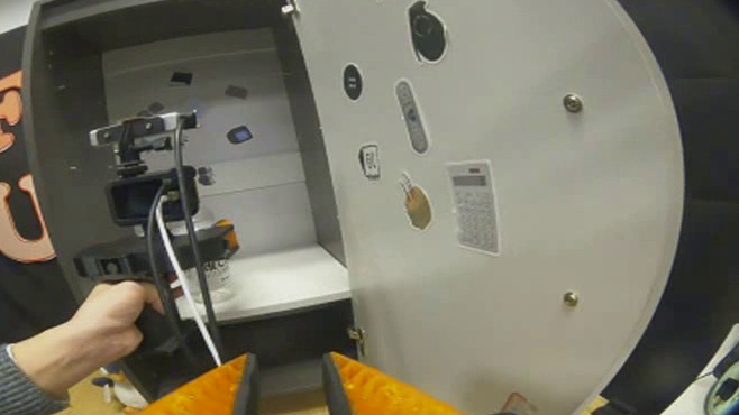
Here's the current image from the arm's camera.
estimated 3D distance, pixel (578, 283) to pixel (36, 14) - 64.2 cm
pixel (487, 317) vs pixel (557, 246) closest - pixel (557, 246)
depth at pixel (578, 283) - 14.3 cm
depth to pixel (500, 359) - 20.6 cm
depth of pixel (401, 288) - 34.4 cm
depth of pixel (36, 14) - 25.3 cm
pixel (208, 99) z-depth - 72.5 cm
